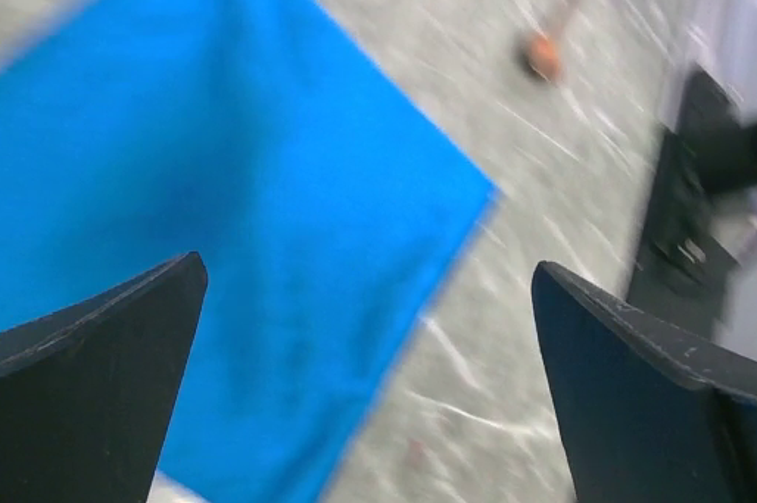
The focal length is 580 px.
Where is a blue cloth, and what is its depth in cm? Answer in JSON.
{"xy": [199, 112], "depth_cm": 29.7}
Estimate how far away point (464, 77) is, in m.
0.397
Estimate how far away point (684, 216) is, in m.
0.482
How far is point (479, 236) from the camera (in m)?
0.379
